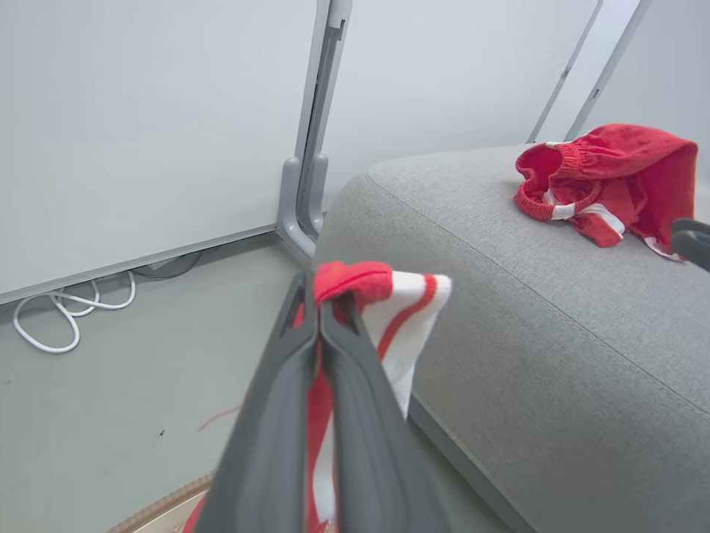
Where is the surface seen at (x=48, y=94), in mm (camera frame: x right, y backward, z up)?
(-391, -414, 220)

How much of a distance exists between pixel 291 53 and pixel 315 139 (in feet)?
0.610

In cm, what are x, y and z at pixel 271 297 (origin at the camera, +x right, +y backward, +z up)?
(-17.7, -75.5, -6.5)

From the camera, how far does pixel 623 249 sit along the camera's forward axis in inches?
16.85

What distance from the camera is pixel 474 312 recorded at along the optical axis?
40.4 cm

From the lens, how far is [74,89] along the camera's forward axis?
430 millimetres

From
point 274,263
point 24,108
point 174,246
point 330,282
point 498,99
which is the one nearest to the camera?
point 330,282

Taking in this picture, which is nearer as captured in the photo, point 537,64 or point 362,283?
point 362,283

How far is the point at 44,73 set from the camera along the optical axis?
0.399m

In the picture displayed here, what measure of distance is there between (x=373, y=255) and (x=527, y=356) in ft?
0.723

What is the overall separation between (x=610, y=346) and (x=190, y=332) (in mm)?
607

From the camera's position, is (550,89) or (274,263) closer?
(274,263)

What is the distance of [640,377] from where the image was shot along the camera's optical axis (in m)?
0.322

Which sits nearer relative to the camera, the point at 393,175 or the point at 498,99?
the point at 393,175

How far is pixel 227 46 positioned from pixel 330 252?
0.359m

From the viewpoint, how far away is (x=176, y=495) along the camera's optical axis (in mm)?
312

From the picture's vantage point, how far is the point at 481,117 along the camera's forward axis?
1.154 meters

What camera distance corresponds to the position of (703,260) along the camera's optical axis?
0.181m

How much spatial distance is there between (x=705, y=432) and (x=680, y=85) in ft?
4.247

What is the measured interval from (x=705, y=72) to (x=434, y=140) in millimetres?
833

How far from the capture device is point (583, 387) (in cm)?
33.9

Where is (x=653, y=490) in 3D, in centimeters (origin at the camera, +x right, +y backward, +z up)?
(25.1, -31.1, -18.8)

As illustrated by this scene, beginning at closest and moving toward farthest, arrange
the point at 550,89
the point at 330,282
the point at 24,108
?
the point at 330,282
the point at 24,108
the point at 550,89
